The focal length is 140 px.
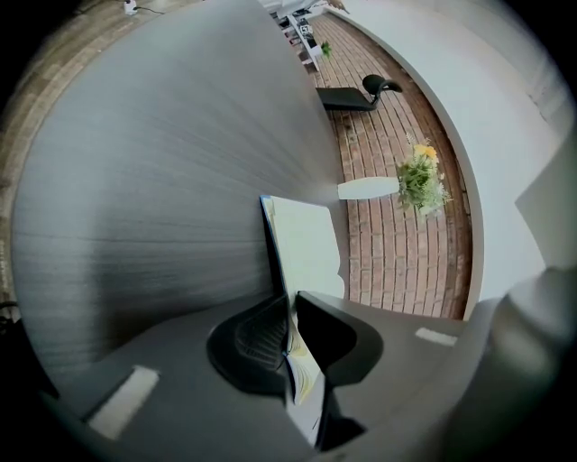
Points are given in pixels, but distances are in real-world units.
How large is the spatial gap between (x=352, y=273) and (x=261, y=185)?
0.721m

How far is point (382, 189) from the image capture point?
397 mm

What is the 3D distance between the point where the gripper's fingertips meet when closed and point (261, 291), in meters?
0.035

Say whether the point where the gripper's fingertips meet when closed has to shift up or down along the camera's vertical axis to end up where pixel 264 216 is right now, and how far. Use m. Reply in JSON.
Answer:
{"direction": "up", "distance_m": 0.063}

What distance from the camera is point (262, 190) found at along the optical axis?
0.106 metres

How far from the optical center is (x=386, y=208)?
60.7cm

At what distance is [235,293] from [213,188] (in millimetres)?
62

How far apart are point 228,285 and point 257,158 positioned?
0.306 feet

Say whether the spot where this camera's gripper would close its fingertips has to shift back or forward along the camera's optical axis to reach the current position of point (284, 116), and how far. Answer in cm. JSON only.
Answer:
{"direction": "forward", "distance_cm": 3.5}

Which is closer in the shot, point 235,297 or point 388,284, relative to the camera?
point 235,297

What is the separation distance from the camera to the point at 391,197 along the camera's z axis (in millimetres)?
595

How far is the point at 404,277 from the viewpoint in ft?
1.769

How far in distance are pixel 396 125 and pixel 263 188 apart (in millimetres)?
983

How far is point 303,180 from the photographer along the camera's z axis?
0.588 ft

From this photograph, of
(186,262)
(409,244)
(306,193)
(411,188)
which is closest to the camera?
(186,262)

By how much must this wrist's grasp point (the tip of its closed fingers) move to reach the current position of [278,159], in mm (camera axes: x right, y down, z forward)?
(-20, -121, 17)

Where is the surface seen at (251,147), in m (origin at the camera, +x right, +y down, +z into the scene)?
(-0.029, -0.062, 0.094)

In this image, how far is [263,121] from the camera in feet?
0.355

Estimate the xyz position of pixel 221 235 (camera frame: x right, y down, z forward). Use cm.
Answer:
(-3.8, 0.4, 7.0)

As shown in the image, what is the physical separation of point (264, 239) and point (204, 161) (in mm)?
74

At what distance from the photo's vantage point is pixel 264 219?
0.384 feet

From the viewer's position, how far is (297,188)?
0.160 m

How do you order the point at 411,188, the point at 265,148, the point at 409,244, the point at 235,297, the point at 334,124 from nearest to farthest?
the point at 235,297 < the point at 265,148 < the point at 411,188 < the point at 409,244 < the point at 334,124

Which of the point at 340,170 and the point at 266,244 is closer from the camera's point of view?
the point at 266,244

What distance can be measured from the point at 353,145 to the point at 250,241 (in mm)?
880

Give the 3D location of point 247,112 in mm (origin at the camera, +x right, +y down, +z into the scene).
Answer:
(-35, -94, 89)

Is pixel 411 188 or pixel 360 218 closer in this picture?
pixel 411 188
